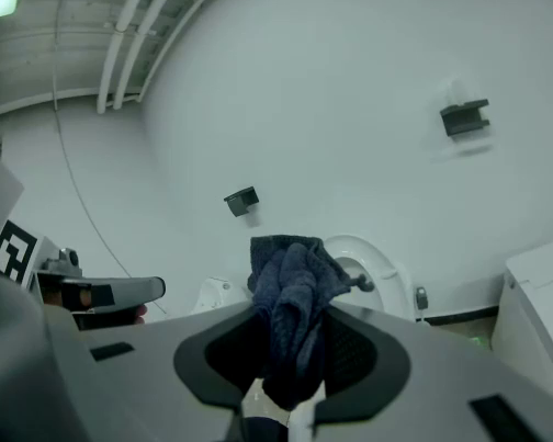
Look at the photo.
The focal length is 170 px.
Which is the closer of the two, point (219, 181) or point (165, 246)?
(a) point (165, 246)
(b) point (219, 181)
(b) point (219, 181)
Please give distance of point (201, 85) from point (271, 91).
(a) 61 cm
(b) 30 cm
(a) 61 cm
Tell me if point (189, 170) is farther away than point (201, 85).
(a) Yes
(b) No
(a) Yes
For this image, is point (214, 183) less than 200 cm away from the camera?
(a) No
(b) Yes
(b) Yes
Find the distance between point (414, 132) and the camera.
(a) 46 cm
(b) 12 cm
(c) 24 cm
(a) 46 cm
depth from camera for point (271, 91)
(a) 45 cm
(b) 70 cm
(b) 70 cm
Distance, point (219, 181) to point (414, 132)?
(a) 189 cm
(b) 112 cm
(b) 112 cm
